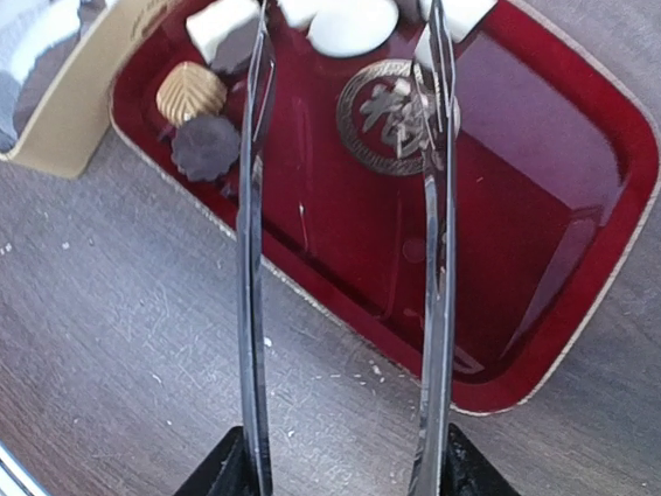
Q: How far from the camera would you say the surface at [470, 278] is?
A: approx. 16.5 cm
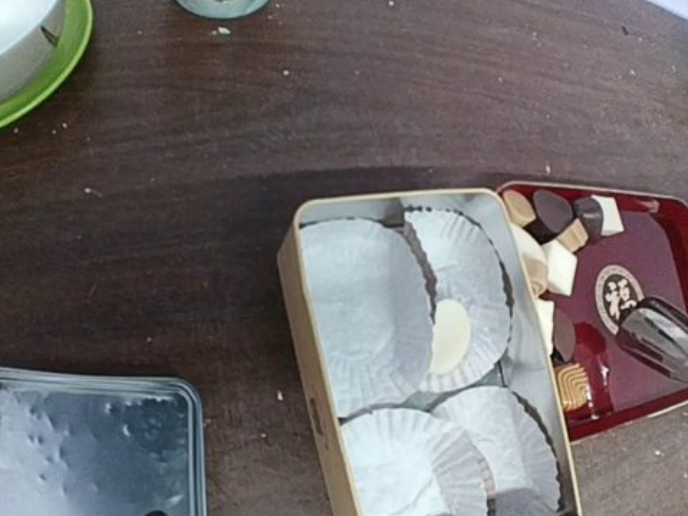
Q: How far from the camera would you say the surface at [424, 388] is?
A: approx. 24.3 cm
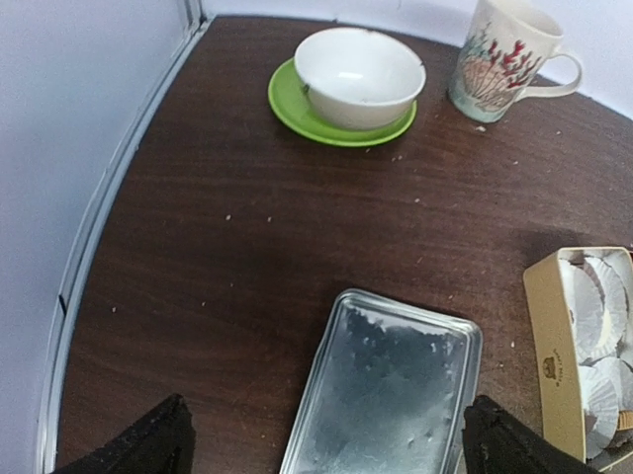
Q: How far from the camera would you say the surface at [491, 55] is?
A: approx. 25.9 cm
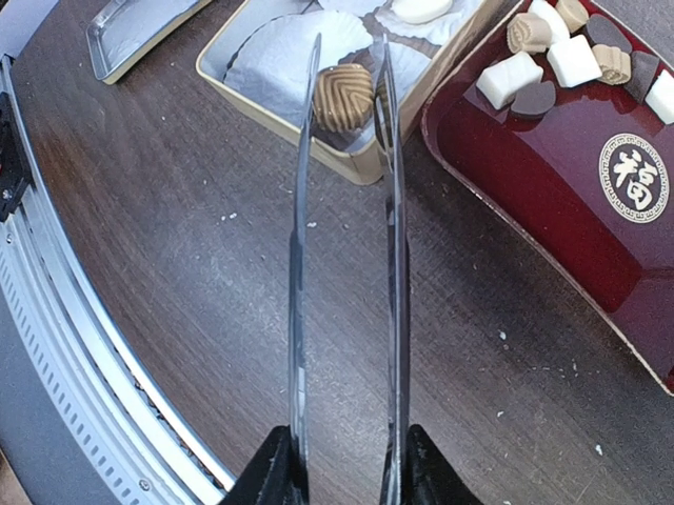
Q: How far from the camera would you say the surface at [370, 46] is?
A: approx. 18.2 cm
